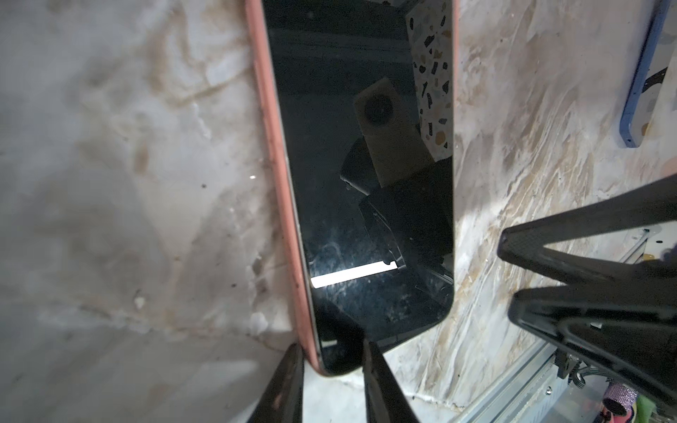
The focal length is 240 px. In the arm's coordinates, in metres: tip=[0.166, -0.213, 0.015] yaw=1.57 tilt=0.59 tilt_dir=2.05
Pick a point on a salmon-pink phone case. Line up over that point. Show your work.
Salmon-pink phone case: at (306, 331)
Where the gripper would land: (331, 359)
Error right in the image: about -0.010 m
Error up in the image: about 0.016 m
Image right, in the arm's axes = (cos(yaw), sin(yaw)) = (cos(1.57), sin(1.57)) = (0.001, 1.000)
Image up, in the arm's axes = (-sin(yaw), cos(yaw)) = (-1.000, 0.001)
Move = error right * image right + error up * image up = -0.010 * (0.001, 1.000) + 0.016 * (-1.000, 0.001) = (-0.016, -0.010) m
Goal = tip + move = (0.166, -0.213) + (-0.016, -0.010) = (0.150, -0.223) m
Length of the move = sqrt((-0.016)^2 + (-0.010)^2) = 0.019 m
Lined up before the move (within 0.02 m)? 0.019 < 0.02, so yes
